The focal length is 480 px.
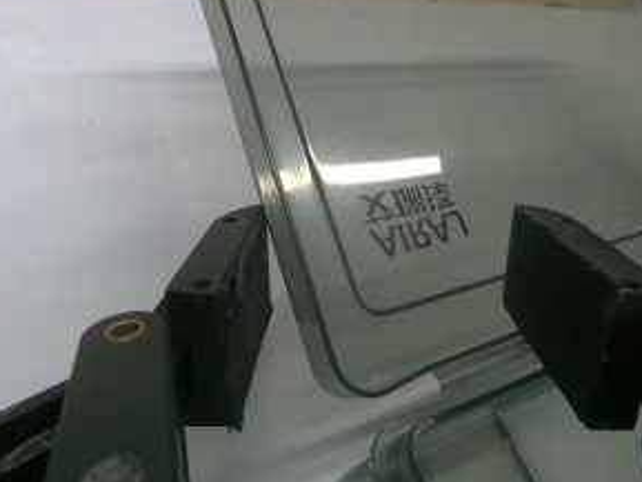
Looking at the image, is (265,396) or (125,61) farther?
(125,61)

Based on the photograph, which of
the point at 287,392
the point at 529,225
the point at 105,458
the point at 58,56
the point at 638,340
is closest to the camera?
the point at 105,458

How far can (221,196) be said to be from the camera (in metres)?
0.14

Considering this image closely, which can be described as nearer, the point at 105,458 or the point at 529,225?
the point at 105,458

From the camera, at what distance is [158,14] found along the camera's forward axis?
0.17 m

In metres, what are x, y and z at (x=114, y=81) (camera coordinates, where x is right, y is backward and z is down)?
(-0.064, -0.151, -0.050)

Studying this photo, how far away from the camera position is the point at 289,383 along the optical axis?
114 mm

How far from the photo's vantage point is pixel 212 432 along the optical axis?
0.10 meters

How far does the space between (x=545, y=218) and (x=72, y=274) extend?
0.340 feet

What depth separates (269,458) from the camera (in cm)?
10.3

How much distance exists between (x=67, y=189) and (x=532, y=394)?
5.12 inches

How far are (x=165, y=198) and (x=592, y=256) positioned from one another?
0.10m

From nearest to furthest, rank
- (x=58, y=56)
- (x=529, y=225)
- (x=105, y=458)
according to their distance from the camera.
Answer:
1. (x=105, y=458)
2. (x=529, y=225)
3. (x=58, y=56)

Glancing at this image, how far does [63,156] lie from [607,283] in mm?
130

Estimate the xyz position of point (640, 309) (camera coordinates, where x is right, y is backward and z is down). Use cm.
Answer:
(4.6, -6.7, 1.0)

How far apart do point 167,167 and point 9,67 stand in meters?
0.06

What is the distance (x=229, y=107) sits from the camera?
0.16 m

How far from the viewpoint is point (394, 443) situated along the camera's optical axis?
111mm

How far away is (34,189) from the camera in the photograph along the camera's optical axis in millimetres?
123

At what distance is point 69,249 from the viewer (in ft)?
0.38

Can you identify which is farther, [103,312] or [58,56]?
[58,56]

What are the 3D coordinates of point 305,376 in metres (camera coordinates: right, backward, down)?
(-0.004, -0.116, 0.033)

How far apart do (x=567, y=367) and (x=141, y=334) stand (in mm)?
67
